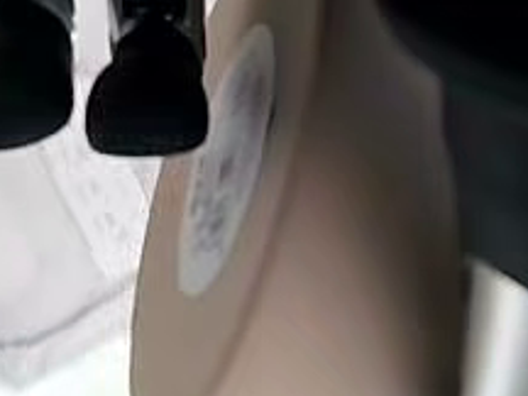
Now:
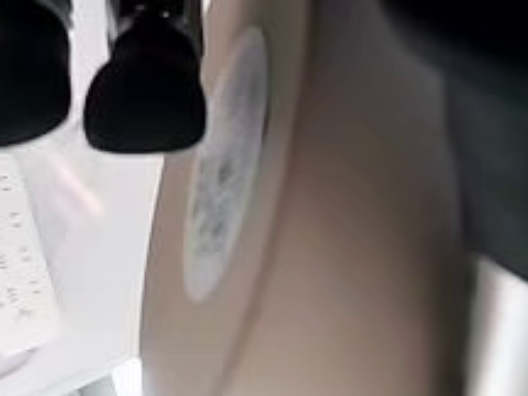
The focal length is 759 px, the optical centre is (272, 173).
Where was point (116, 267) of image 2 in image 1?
hidden
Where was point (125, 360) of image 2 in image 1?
hidden
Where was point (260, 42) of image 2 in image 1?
on the gripper
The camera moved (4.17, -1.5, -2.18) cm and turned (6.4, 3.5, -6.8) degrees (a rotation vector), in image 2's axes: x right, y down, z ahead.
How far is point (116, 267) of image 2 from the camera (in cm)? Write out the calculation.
Match in image 1: hidden, so can't triangulate
Estimated depth ≈ 86.4 cm
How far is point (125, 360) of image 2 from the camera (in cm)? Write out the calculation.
Match in image 1: hidden, so can't triangulate
Estimated depth ≈ 90.8 cm
